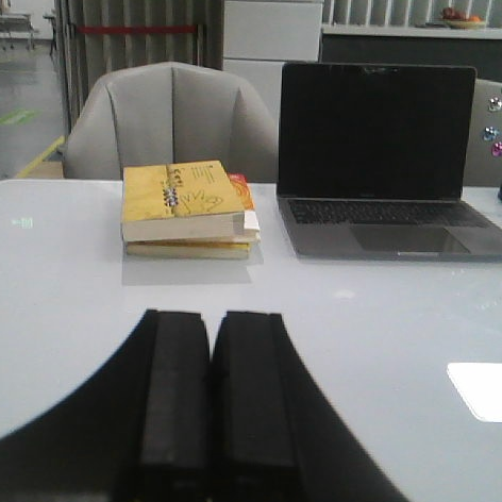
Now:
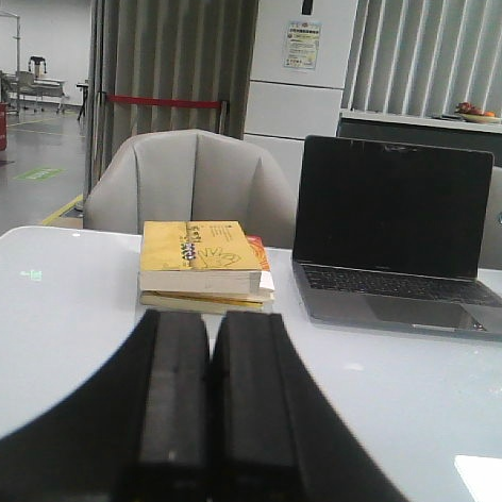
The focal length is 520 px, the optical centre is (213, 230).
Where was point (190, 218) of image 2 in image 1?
[173, 157]
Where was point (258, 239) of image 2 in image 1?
[241, 176]
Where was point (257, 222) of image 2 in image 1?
[240, 156]
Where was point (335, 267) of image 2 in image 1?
[320, 199]
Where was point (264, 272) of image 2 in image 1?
[248, 212]
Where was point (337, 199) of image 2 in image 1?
[319, 129]
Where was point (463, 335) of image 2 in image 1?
[447, 259]
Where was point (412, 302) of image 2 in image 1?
[396, 229]
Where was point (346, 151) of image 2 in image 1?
[325, 77]
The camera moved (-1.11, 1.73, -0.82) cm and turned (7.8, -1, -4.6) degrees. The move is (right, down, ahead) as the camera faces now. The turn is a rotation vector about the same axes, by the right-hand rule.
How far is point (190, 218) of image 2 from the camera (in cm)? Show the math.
Match in image 1: (173, 157)
Lens distortion: small
Without the rotation = (173, 157) rotated by (-7.8, 1, 4.6) degrees = (186, 226)
Disparity in y = 226 - 218 = 8 px, too small to triangulate
Estimated depth ~ 123.6 cm
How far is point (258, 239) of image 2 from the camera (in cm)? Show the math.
Match in image 1: (241, 176)
Lens distortion: small
Without the rotation = (241, 176) rotated by (-7.8, 1, 4.6) degrees = (251, 250)
Disparity in y = 250 - 239 = 11 px
Pixels from centre = 250 - 230 = 20 px
Depth = (focal length * move down - pixels from centre * move ahead) / disparity = (520 * 1.73 - 20 * (-0.82)) / 11 = (899.6 - (-16.4)) / 11 = 916 / 11 = 83.3 cm
